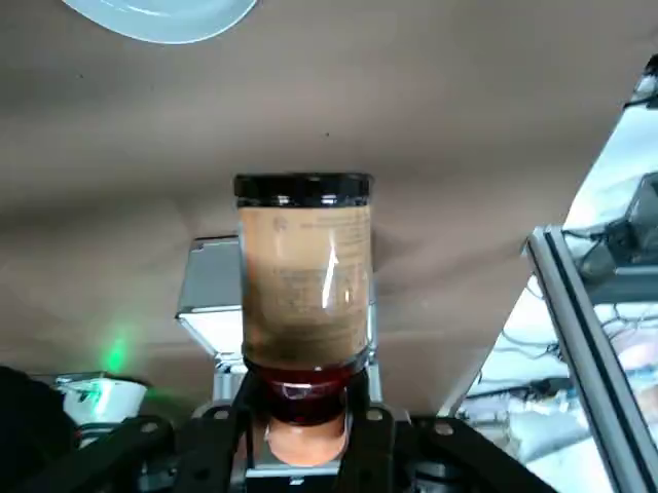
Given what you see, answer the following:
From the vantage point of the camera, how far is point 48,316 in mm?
745

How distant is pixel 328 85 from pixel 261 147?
101 mm

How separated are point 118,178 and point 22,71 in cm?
13.4

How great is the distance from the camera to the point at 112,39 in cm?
32.6

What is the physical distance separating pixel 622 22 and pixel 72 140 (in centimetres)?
51.9

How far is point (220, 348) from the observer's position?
59.4 centimetres

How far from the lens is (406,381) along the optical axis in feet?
3.831

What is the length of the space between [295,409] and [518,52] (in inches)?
14.18

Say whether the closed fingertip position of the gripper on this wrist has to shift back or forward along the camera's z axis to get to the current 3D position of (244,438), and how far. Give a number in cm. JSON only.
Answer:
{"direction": "back", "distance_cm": 4.4}

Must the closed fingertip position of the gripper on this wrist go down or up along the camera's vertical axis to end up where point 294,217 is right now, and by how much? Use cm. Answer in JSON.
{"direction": "up", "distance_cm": 6.0}

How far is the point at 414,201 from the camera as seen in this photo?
505 millimetres

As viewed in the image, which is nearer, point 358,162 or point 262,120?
point 262,120

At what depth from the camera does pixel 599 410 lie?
43.0 cm

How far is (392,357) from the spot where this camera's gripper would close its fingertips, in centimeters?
87.1

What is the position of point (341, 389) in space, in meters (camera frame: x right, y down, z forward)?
(0.003, 0.043, 0.125)

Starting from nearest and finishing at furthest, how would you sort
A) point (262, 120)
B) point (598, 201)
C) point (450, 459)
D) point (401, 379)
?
point (450, 459) < point (262, 120) < point (598, 201) < point (401, 379)

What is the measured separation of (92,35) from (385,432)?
1.239 ft

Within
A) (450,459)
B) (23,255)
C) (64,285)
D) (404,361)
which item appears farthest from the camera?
(404,361)

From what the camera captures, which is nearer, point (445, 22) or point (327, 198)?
point (327, 198)

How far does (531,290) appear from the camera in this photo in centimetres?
71.0

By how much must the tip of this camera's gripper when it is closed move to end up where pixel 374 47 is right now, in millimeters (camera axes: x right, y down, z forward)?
(46, -225, 182)

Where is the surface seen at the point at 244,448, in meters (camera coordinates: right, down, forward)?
(-0.024, 0.055, 0.112)

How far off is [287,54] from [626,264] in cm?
52.3

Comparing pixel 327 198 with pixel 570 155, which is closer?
pixel 327 198

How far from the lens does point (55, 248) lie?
565mm

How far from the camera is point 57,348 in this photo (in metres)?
0.878

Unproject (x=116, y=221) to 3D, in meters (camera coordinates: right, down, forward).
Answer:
(-0.280, -0.040, 0.519)
